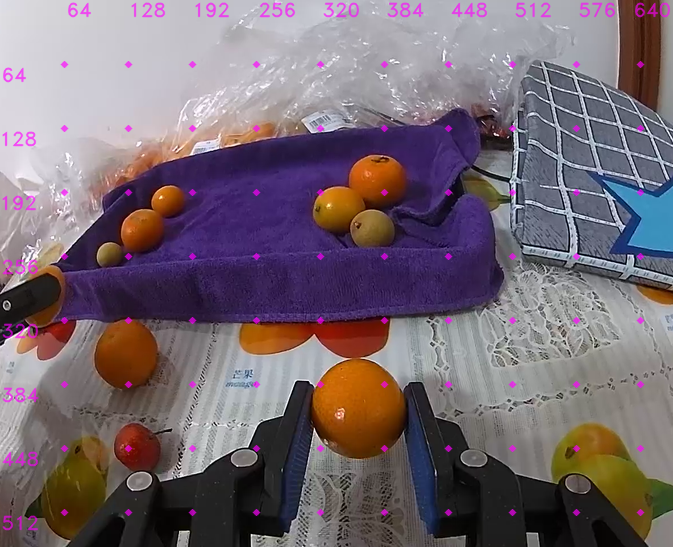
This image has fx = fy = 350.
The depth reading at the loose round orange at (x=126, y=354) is 16.4 cm.
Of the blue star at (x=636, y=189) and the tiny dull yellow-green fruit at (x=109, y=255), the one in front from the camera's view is the blue star.
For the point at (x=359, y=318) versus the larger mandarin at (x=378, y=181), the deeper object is the larger mandarin at (x=378, y=181).
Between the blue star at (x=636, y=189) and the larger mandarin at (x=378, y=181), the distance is 21.8 cm.
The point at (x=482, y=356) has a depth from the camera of 15.2 cm.
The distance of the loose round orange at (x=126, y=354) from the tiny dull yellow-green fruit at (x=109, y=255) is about 14.5 cm.
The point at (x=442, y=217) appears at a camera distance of 21.4 cm.
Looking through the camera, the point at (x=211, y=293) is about 18.9 cm away.
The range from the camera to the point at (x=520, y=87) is 27.5 cm.
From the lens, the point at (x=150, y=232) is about 27.1 cm away.
